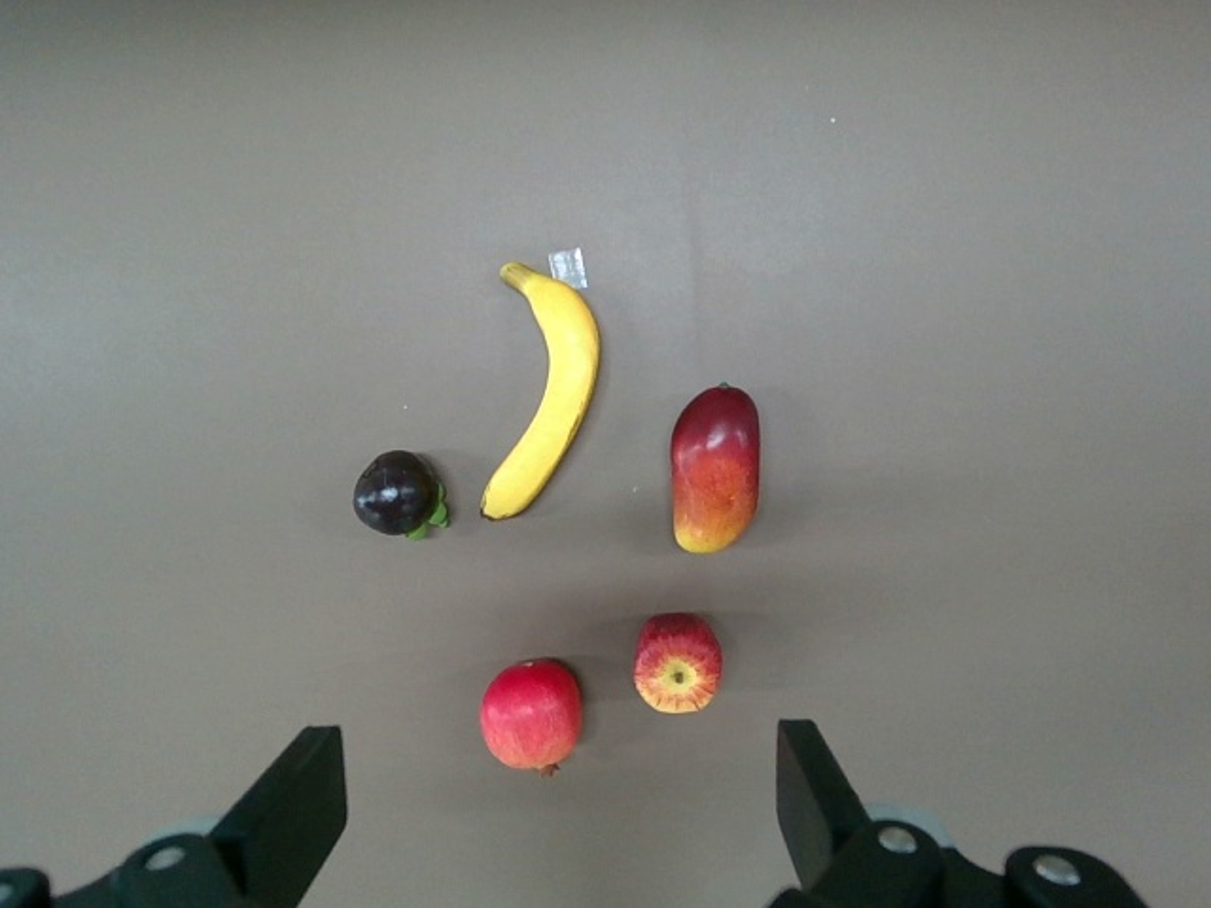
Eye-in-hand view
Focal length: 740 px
For the elongated red-and-yellow fruit near <716, 434> to end up where the dark purple fruit near <398, 492> is, the camera-frame move is 22.4 centimeters to the left, 4.1 centimeters down and 2.7 centimeters forward.
Vertical direction in the photo, the apple near <678, 653> to the elongated red-and-yellow fruit near <716, 434>: up.
Vertical direction in the photo, the banana near <561, 311> to the apple near <678, 653>: down.
If the robot picked up the apple near <678, 653>, it would carry it to the dark purple fruit near <398, 492> by moving it to the left in the frame.
